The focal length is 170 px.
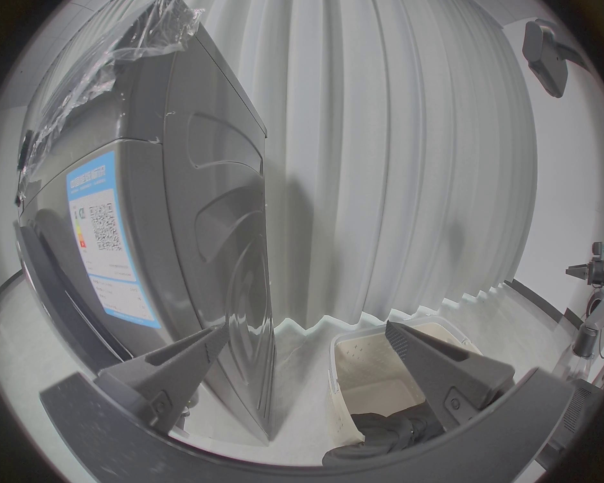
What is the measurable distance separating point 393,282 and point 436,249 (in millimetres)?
274

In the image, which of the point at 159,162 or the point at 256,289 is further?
the point at 256,289

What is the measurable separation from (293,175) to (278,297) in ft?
1.711

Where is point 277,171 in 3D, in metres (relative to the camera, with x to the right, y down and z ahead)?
(-0.090, -0.255, 0.579)

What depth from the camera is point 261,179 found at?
1.256 feet

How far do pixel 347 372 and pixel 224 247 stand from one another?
52.0cm

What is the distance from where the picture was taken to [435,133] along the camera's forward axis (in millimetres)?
549

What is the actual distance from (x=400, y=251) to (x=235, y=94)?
777 millimetres

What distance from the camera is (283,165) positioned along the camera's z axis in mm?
598

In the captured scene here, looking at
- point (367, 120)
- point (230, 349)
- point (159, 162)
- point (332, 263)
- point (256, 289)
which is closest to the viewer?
point (159, 162)

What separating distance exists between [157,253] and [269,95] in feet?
2.091

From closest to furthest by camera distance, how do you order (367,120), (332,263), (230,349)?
(230,349), (367,120), (332,263)

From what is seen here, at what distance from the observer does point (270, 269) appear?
655 millimetres

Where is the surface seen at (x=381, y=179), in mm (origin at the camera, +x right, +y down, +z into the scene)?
(292, -231, 561)

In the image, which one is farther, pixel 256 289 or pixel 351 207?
pixel 351 207

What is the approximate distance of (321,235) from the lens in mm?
641

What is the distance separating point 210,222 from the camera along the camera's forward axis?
14.9 centimetres

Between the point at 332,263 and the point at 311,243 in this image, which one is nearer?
the point at 311,243

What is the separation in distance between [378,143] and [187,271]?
2.205ft

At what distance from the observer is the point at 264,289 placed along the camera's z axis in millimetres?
427

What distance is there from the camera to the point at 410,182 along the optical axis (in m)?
0.590

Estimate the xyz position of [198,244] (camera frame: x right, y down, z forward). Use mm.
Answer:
(-87, 3, 127)

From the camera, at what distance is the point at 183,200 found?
4.11 inches
